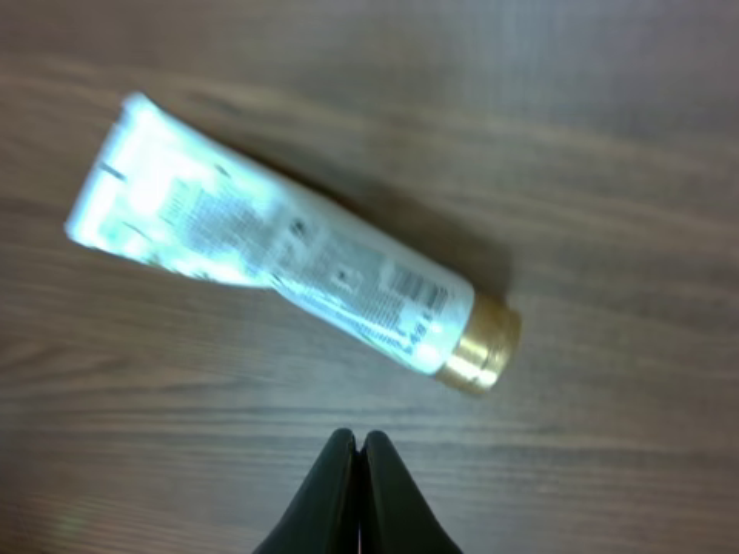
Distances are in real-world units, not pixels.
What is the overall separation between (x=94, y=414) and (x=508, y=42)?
315 millimetres

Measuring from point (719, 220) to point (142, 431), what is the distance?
33.9cm

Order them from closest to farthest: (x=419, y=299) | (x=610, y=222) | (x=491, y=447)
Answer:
(x=419, y=299) < (x=610, y=222) < (x=491, y=447)

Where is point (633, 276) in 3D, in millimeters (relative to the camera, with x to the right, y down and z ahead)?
(129, 0, 246)

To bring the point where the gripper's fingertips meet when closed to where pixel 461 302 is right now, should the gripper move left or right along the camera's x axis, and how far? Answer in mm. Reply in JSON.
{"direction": "right", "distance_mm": 42}

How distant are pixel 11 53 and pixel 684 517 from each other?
0.439 metres

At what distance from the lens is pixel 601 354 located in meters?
0.262

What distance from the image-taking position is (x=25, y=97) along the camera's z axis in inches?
9.51

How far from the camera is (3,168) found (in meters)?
0.256

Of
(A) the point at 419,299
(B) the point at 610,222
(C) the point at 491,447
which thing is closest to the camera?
(A) the point at 419,299

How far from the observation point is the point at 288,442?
30.3 cm

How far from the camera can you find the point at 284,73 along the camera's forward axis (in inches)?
8.93

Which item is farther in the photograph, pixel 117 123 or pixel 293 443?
pixel 293 443

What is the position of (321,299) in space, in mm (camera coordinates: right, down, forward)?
(-21, 9, 214)

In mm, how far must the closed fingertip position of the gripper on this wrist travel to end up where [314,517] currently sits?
33

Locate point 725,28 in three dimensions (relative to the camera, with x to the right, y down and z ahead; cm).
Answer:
(14.5, -10.2, 20.5)

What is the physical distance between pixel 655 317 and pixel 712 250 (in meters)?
0.041

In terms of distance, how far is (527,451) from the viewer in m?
0.288

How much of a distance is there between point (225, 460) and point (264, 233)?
0.564 feet

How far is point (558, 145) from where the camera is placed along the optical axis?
228 mm

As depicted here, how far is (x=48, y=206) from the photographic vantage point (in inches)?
10.31

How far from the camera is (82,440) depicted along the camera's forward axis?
32.0 cm

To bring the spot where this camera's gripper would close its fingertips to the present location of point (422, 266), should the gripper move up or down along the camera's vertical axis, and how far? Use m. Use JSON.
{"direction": "up", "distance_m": 0.039}

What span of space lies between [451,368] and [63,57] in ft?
0.764

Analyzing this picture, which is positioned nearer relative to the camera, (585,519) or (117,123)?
(117,123)

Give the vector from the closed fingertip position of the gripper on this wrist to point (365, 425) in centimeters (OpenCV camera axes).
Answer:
(0.0, 5.2, 19.8)

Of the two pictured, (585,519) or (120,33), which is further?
(585,519)
